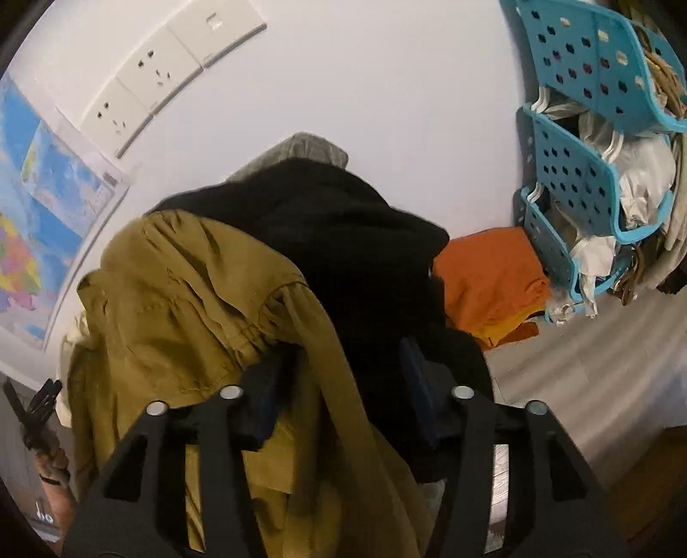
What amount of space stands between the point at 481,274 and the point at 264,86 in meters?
0.572

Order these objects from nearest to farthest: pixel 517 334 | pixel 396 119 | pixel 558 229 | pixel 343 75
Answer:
pixel 343 75
pixel 396 119
pixel 558 229
pixel 517 334

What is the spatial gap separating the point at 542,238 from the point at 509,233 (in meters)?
0.097

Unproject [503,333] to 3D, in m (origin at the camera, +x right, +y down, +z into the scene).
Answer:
(0.385, 0.139, 0.559)

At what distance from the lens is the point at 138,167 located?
293 millimetres

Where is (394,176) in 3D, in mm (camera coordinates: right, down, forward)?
(85, -172, 432)

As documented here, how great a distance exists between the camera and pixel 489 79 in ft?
0.983

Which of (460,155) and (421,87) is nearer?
(421,87)

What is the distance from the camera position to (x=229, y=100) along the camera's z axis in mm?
272

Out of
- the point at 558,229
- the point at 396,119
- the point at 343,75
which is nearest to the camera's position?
the point at 343,75

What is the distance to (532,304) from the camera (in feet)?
1.777

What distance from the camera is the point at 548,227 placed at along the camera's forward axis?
1.500 feet

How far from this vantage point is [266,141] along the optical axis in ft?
1.124

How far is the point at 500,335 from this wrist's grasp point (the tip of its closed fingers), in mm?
581

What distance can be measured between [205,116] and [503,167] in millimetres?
548

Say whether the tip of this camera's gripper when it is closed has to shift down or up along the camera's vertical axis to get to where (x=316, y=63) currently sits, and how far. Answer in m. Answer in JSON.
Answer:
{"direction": "up", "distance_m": 0.311}

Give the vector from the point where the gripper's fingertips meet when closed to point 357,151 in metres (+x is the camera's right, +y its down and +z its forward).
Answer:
(0.019, -0.232, 0.255)

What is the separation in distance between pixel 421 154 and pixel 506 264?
355 millimetres

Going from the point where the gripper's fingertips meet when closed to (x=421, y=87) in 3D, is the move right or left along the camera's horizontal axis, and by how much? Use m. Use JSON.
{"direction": "right", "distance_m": 0.113}

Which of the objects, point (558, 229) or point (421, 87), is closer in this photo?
point (421, 87)

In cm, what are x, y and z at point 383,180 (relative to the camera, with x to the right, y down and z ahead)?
(6.6, -16.4, 43.3)

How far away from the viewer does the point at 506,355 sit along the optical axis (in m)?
0.669

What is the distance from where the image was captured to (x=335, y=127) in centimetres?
34.7

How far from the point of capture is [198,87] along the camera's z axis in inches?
9.46

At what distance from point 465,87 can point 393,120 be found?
0.140 meters

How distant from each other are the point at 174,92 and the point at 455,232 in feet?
2.012

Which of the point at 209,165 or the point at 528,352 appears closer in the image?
the point at 209,165
